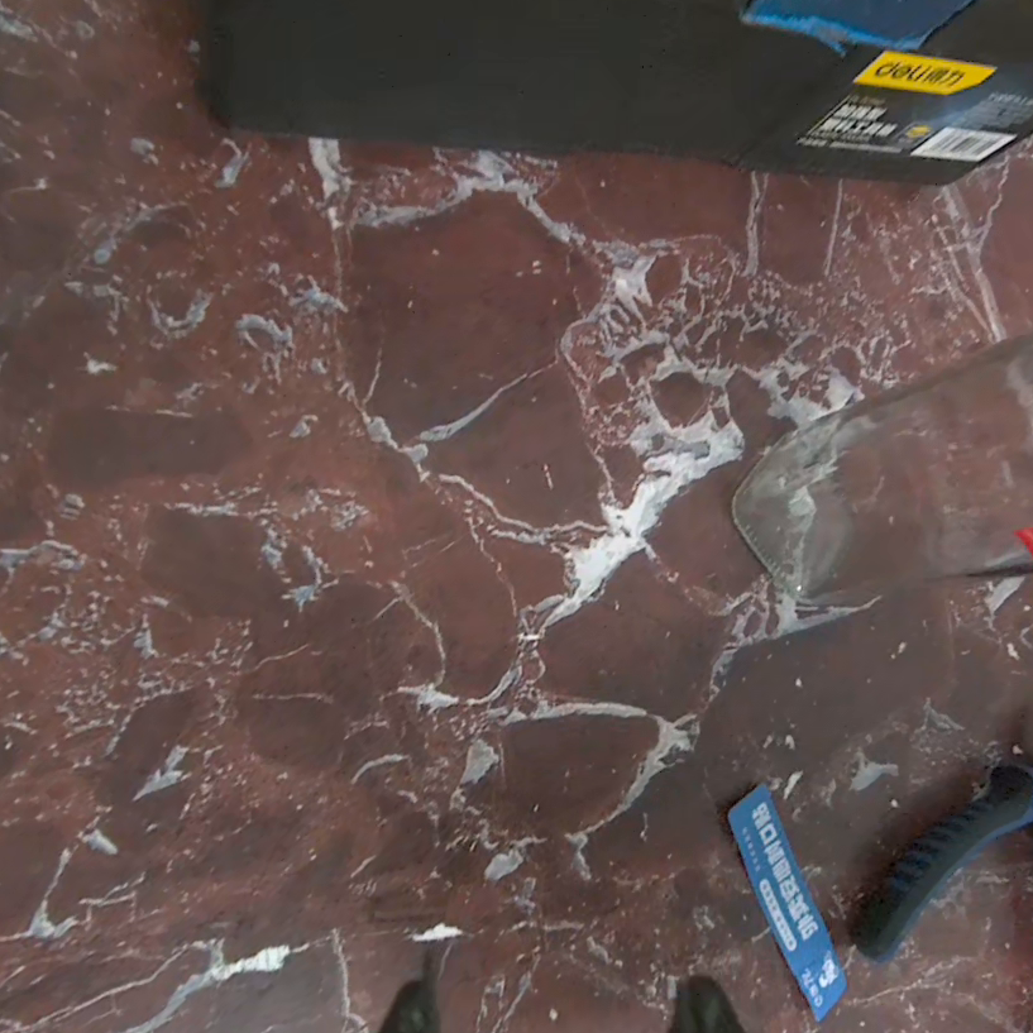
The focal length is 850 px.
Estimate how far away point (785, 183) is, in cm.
37.0
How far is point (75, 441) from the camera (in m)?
0.244
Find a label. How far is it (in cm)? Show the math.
Location: (782, 890)
Edge pixels: (744, 798), (830, 1009)
Size in pixels = sqrt((830 - 744)**2 + (1009 - 798)**2) = 228 px
Actual size ~ 8.0 cm
Depth = focal length * actual size / size in pixels = 850 * 8.0 / 228 = 29.8 cm
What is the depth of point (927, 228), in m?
0.402
